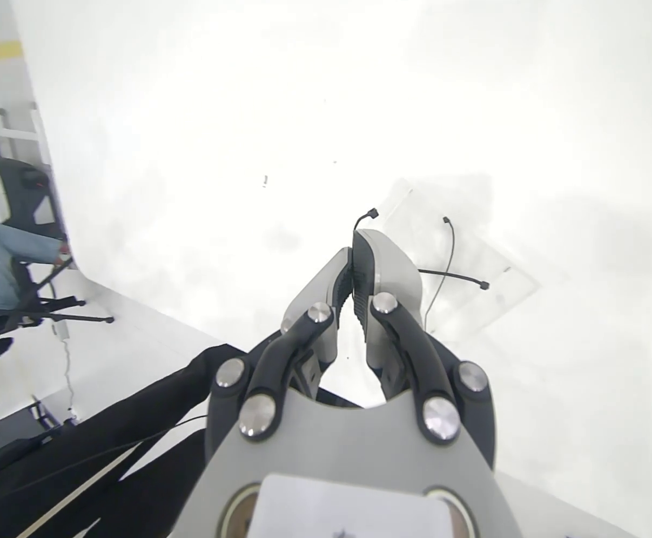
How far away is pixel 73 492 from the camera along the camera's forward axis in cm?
58.7

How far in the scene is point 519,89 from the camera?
0.117m

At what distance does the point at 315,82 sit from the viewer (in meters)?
0.178

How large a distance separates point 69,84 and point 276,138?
0.390m

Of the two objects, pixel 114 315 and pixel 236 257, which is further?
pixel 114 315

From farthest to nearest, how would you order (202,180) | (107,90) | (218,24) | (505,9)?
(107,90) → (202,180) → (218,24) → (505,9)

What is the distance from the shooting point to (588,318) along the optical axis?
5.23 inches

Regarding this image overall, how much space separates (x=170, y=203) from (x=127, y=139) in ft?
0.348

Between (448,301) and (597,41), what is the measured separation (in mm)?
166

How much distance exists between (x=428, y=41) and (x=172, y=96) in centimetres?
27.1

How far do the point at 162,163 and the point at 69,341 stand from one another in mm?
3726

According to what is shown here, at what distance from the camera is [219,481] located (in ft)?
0.181

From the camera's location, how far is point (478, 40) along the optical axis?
12.0 centimetres

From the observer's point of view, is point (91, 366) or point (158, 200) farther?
point (91, 366)

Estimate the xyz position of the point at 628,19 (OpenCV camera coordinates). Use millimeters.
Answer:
(147, -121, 87)

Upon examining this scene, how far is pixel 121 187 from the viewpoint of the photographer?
1.198 ft

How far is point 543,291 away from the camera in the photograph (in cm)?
14.1

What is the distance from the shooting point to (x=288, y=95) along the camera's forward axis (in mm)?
194

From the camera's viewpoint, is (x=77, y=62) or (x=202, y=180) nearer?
(x=202, y=180)

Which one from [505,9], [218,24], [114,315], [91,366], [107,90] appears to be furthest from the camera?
[91,366]

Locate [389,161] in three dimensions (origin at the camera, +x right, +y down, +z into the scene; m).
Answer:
(0.048, -0.081, 0.167)

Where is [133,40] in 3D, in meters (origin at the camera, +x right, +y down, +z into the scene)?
(-0.215, -0.259, 0.271)

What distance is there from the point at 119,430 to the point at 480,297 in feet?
3.038
